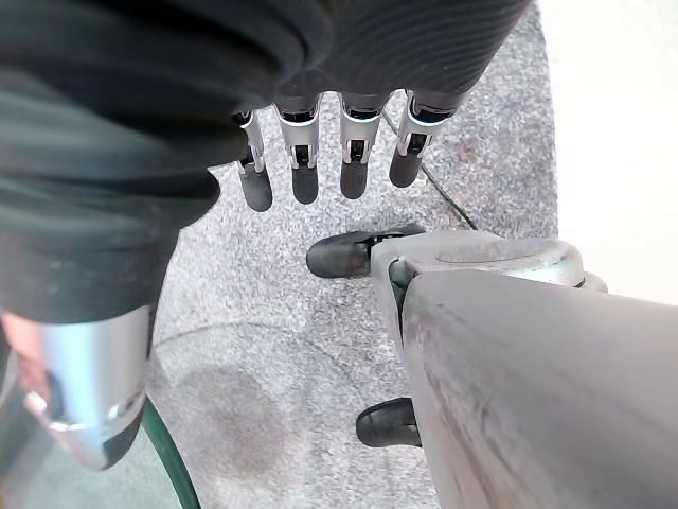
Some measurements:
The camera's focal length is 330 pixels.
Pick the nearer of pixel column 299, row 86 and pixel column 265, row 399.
Pixel column 299, row 86
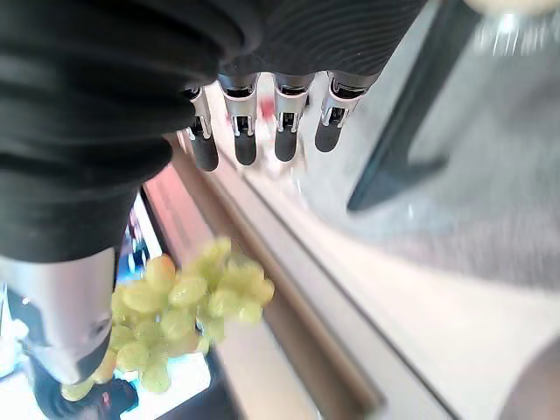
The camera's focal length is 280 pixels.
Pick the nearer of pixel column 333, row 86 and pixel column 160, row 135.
Pixel column 160, row 135
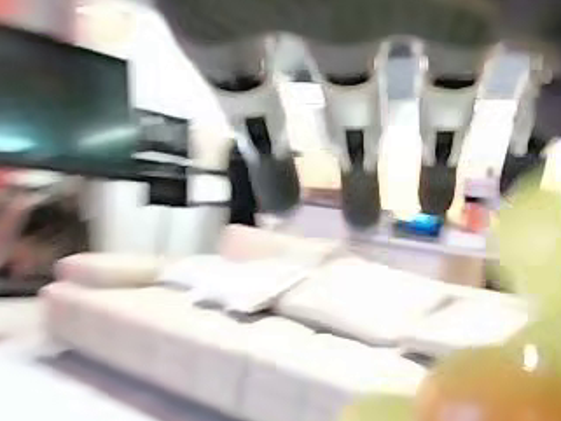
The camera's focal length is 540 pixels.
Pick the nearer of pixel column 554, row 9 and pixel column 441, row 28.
Pixel column 554, row 9
